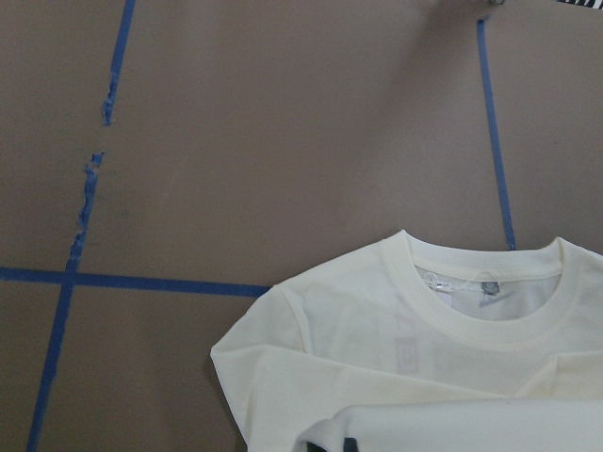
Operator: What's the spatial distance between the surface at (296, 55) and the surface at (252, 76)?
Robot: 0.056 m
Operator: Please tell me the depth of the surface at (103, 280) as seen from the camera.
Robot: 0.364 m
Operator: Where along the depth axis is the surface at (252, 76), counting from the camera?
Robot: 0.453 m
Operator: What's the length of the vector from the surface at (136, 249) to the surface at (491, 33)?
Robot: 0.473 m
